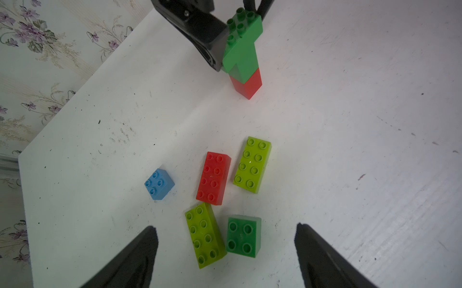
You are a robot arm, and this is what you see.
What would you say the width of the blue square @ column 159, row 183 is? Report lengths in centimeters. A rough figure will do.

4 cm

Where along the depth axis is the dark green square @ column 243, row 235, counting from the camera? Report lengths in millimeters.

169 mm

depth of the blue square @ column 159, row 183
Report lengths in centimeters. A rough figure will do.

24 cm

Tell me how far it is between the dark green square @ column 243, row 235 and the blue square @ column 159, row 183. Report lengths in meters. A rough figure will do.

0.14 m

